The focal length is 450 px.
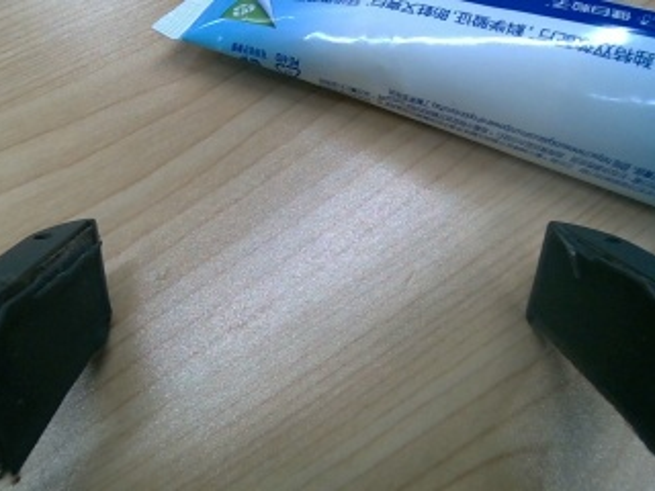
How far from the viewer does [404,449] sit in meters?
0.09

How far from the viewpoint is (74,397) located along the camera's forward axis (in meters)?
0.09

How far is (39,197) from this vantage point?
10.4cm

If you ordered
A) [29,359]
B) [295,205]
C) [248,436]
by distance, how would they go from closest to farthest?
[29,359]
[248,436]
[295,205]

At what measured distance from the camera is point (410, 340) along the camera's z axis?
101 mm

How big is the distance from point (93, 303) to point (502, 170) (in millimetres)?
103

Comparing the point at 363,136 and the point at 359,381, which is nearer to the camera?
the point at 359,381

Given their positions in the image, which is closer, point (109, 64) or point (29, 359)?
point (29, 359)

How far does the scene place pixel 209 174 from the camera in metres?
0.11

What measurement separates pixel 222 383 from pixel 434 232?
0.201 ft

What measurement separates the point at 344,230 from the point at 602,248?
0.05 metres

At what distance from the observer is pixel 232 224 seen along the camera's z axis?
0.11m

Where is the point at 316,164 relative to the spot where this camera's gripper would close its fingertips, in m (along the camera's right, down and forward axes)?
(-0.004, -0.023, 0.004)

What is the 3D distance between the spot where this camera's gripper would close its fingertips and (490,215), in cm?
4.1

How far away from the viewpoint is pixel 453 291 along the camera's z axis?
10.6cm

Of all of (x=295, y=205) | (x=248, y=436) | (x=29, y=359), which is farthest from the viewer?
(x=295, y=205)

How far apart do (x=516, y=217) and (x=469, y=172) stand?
1.6 cm

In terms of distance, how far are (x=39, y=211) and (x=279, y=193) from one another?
0.06m

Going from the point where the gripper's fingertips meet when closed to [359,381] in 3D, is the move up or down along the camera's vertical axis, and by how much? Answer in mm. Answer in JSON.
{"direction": "down", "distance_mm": 27}

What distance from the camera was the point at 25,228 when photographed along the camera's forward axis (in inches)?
3.98

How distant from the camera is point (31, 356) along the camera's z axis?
0.199 feet

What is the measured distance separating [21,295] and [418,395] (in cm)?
7.7

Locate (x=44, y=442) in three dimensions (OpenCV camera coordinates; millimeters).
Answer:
(-57, 40, 85)

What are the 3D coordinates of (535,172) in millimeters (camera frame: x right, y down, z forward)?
(54, -19, 121)

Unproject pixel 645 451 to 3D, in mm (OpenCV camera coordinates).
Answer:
(66, 43, 97)

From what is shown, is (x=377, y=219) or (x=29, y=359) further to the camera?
(x=377, y=219)

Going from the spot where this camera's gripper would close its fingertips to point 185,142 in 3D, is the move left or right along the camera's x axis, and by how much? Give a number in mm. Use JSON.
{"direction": "left", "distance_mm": 38}
